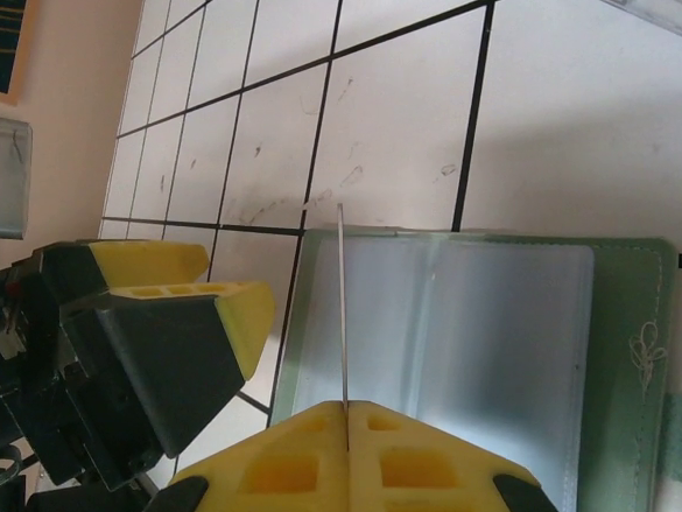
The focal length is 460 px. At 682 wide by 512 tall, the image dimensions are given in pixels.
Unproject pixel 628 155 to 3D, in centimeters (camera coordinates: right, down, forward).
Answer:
(8.7, -3.0, 13.9)

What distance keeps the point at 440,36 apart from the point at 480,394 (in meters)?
0.150

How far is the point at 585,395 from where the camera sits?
135mm

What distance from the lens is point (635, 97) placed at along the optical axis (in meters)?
0.140

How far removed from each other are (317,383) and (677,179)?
0.546 ft

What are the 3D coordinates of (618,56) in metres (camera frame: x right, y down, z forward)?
(0.088, -0.063, 0.146)

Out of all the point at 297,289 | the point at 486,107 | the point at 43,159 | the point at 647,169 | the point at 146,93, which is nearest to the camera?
the point at 647,169

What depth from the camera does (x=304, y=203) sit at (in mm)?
256

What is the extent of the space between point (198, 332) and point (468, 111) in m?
0.133

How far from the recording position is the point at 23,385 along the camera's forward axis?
0.152 meters

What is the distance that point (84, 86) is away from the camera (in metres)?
0.585

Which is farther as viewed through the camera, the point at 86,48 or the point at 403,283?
the point at 86,48

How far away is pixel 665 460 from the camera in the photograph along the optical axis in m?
0.121

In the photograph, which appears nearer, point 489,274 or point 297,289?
point 489,274

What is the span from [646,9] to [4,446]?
0.271 meters

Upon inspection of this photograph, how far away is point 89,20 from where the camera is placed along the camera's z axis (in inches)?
23.01

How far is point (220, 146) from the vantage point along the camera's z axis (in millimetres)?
344

